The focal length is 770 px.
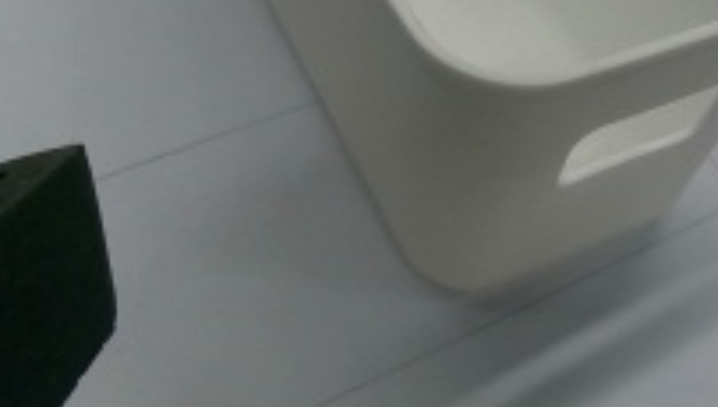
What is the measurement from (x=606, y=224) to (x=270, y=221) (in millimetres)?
95

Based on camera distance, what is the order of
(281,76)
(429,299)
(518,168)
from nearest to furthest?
(518,168) → (429,299) → (281,76)

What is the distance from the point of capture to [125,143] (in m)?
0.24

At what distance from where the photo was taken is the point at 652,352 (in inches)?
7.90

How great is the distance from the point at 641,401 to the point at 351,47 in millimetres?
117

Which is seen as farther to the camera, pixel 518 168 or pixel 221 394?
pixel 221 394

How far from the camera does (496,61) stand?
259 millimetres

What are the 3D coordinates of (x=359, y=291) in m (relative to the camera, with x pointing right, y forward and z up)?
(0.001, 0.213, -0.025)

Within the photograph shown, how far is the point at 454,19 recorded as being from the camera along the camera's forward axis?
27.0 cm

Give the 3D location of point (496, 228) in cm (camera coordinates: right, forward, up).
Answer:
(3.2, 17.3, -0.6)

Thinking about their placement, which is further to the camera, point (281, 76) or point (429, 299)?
point (281, 76)

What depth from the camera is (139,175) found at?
23.7cm

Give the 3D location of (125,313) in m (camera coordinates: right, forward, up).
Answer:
(-0.062, 0.212, -0.030)

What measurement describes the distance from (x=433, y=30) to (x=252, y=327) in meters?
0.12

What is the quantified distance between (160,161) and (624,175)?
0.14 m

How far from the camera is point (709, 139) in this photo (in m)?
0.18

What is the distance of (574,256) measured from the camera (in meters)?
0.22

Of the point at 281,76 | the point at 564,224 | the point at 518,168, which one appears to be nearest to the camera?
the point at 518,168

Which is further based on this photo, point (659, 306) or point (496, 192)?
point (659, 306)

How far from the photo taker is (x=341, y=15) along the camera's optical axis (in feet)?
0.59

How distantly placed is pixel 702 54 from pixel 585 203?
52 mm

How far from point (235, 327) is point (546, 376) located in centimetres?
8.4

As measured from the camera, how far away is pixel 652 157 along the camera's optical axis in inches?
6.97
